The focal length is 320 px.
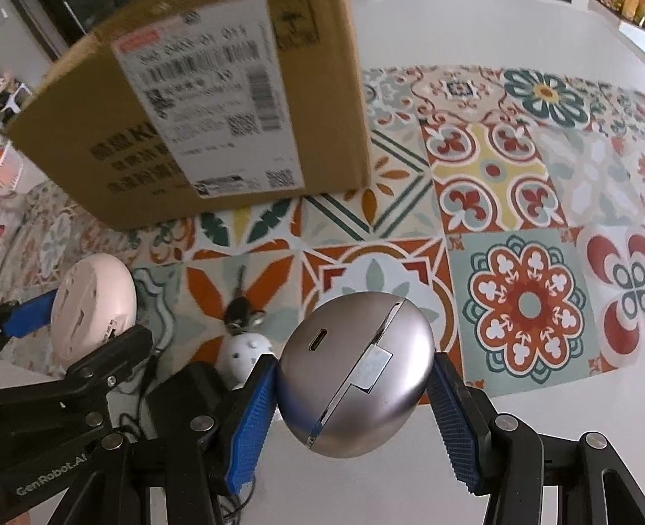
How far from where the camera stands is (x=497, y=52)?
262 mm

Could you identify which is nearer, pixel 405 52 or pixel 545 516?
pixel 545 516

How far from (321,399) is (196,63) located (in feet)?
0.474

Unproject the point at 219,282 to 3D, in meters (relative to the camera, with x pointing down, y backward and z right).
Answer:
(0.013, -0.212, -0.070)

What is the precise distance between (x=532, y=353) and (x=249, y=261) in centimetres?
18.6

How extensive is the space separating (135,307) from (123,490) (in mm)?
116

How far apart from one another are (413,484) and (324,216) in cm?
17.3

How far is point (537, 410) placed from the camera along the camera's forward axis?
0.135 meters

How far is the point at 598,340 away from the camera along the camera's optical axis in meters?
0.139

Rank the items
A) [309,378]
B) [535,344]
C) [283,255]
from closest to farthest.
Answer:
[309,378], [535,344], [283,255]

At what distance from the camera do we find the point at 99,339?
0.413 feet

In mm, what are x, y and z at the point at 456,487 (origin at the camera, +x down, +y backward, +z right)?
(119, -130, 69)

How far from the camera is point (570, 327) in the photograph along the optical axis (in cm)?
14.8

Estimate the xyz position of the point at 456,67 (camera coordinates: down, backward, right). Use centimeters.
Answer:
(-19.6, -25.8, 12.7)

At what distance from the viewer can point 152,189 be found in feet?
0.659

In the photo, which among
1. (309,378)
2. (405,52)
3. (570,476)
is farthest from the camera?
(405,52)

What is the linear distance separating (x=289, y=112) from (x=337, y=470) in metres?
0.188

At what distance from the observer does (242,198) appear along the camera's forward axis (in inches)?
8.51

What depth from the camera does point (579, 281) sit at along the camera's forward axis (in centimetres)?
15.7

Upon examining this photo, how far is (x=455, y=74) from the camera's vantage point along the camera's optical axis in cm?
25.3

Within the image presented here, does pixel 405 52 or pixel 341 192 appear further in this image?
pixel 405 52

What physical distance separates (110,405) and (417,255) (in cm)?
25.3

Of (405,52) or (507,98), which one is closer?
(507,98)
